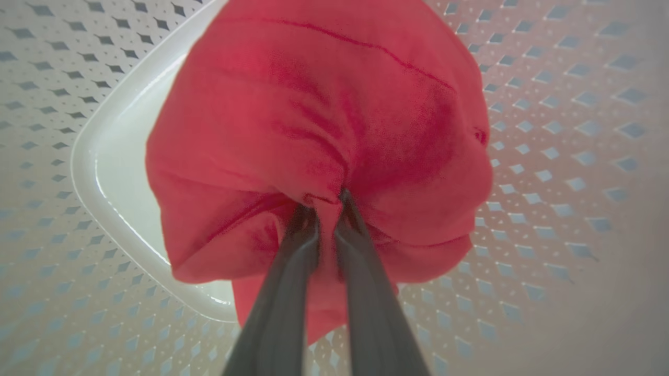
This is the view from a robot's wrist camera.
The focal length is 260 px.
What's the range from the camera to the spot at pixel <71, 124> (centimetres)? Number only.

15.1

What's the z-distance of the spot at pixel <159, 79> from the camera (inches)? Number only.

6.9

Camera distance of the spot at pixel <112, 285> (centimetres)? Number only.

15.5

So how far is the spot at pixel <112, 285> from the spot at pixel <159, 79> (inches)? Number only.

5.5

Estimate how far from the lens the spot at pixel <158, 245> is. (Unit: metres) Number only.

0.192

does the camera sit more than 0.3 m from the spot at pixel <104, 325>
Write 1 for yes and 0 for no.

0

